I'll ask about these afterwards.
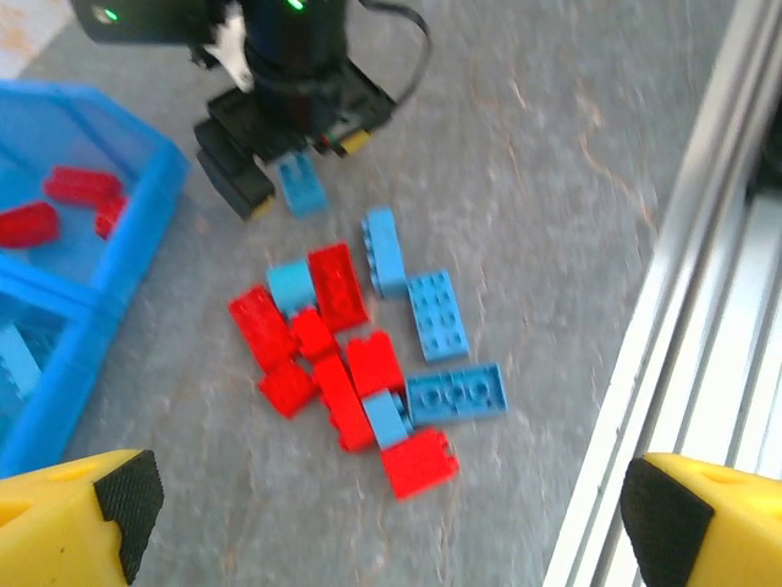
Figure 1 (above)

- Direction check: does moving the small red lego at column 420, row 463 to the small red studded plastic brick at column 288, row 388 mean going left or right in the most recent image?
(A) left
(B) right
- A
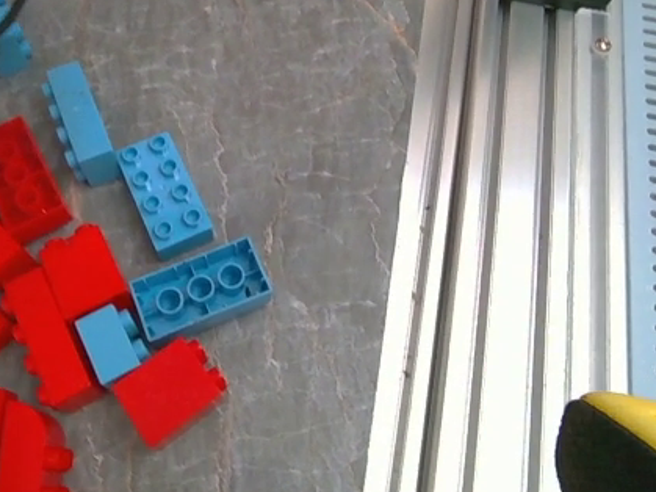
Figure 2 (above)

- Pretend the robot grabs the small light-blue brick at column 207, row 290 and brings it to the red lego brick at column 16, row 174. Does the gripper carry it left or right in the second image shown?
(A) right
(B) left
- B
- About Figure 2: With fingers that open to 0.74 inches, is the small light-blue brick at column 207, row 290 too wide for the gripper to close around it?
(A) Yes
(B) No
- A
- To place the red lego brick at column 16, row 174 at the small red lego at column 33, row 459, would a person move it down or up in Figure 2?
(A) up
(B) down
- B
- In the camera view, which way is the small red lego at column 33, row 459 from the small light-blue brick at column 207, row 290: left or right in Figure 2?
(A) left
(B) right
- A
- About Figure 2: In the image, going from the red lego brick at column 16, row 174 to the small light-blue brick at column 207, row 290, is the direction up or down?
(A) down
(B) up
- A
